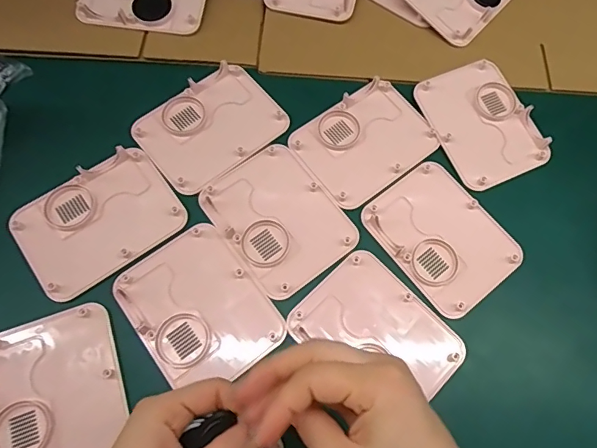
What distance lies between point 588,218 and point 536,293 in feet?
0.307

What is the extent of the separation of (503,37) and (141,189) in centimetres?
40.4

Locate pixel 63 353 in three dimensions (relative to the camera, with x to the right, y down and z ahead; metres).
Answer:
(-0.182, 0.100, 0.385)

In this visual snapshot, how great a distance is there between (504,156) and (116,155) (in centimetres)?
36.3

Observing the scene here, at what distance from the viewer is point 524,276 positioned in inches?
15.62

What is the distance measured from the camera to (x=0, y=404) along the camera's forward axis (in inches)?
14.53

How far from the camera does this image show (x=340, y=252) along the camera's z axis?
1.324 feet

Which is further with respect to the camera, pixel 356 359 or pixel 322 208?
pixel 322 208

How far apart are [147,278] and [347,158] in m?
0.206

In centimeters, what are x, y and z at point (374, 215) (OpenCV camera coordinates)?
(6.9, -0.8, 41.1)

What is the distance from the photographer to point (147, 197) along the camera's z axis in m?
0.428

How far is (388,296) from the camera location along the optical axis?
38.8 cm

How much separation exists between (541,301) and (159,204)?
34.6 cm

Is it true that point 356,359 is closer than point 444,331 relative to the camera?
Yes

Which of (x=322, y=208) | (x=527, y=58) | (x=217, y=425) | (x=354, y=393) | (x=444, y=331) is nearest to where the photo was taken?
(x=354, y=393)

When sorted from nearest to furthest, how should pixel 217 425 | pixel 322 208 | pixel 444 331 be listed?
pixel 217 425 < pixel 444 331 < pixel 322 208

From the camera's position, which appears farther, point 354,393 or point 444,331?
point 444,331

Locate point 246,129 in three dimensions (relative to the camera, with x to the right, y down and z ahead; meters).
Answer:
(-0.048, -0.090, 0.448)

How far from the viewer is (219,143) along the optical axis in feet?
1.459

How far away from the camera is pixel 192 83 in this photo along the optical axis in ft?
1.518

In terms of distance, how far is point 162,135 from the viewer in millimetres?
455

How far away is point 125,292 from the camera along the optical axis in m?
0.395
